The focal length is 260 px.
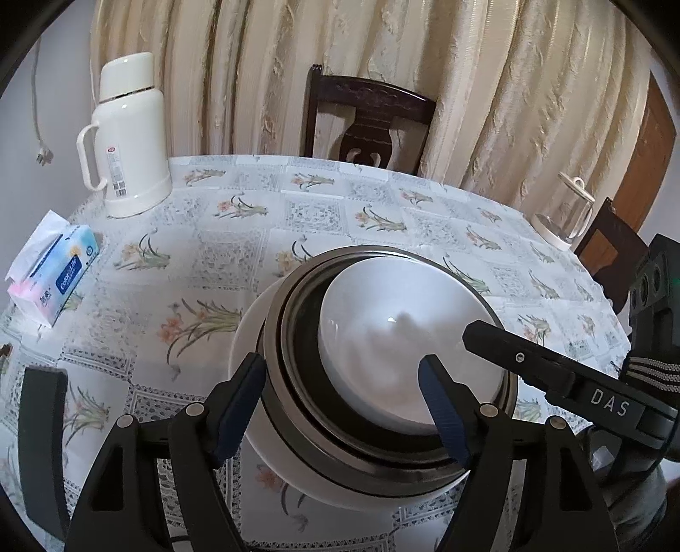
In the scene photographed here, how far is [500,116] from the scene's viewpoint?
57.8cm

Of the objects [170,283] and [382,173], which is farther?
[382,173]

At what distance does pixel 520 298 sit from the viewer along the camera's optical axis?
326 mm

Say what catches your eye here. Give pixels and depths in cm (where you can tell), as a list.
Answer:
- floral tablecloth [323,212]: 37.0 cm
- glass jug [573,213]
- cream thermos [128,139]
- outer white bowl [251,340]: 16.6 cm
- dark wooden chair [370,118]: 65.7 cm
- tissue box [55,271]

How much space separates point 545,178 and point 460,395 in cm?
104.4

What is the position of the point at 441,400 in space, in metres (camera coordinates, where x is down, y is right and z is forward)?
(0.042, 0.038, 0.086)

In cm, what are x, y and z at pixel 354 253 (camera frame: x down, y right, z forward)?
(-2.4, 1.0, 18.5)

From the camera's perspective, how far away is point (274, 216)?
337 mm

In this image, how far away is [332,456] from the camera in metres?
0.096

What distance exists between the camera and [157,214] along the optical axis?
29.9 centimetres

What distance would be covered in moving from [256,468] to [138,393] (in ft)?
0.360

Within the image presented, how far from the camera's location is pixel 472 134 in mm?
593

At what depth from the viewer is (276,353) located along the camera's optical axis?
127 mm

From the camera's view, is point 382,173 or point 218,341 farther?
point 382,173

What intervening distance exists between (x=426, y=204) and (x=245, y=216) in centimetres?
33.2

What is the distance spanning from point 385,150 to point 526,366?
0.775 meters

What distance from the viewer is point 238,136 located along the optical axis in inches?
24.34
